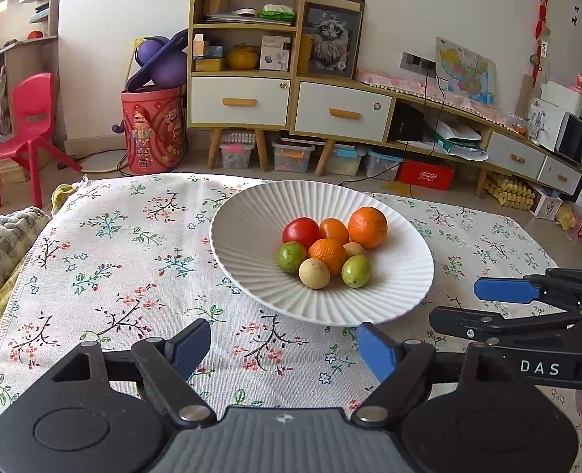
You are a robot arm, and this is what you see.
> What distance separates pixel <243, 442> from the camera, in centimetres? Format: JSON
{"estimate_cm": 4.9}
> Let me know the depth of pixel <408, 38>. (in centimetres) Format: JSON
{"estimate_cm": 109.0}
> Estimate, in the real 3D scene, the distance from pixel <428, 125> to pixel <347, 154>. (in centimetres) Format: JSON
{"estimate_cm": 41.1}
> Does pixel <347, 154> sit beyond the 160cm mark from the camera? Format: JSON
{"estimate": false}
